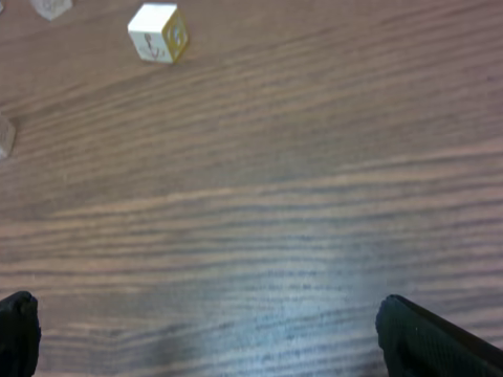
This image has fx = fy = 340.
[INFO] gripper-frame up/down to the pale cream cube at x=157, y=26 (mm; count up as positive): +75
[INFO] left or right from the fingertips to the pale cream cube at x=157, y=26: left
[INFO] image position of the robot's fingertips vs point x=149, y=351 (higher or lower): higher
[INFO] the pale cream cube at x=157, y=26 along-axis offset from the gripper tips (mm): 192
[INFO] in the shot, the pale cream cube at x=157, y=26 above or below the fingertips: above
